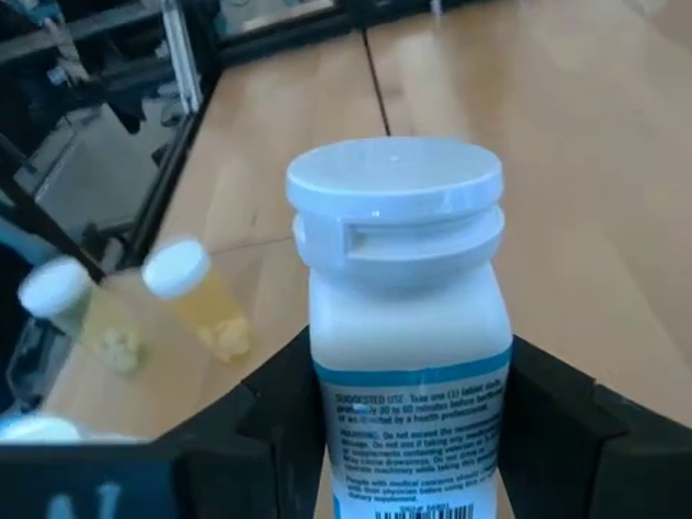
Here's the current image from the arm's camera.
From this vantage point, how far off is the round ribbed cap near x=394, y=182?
roughly 0.073 meters
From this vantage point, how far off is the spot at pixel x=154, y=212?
roughly 0.433 meters
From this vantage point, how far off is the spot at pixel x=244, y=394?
roughly 0.068 meters
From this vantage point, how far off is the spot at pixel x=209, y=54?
roughly 0.625 meters
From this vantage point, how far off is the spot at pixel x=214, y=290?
roughly 0.204 meters
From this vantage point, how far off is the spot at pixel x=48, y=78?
roughly 0.656 meters
